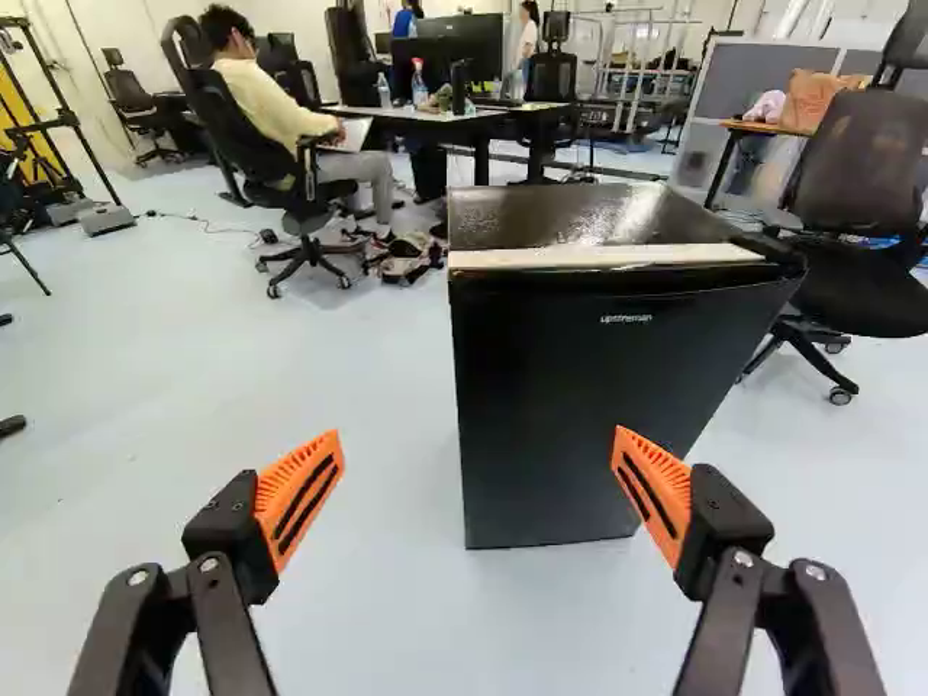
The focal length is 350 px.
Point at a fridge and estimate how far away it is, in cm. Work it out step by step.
Pixel: (537, 377)
Edge pixels: (454, 369), (749, 357)
Size in pixels = √((749 − 454)² + (369 − 357)²) = 295 px
Actual size ≈ 45.1 cm
Distance from the camera = focal length × actual size ÷ size in pixels = 350 × 45.1 ÷ 295 = 53.5 cm
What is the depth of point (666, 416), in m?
0.603
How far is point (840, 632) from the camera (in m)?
0.082
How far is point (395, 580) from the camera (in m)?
0.861
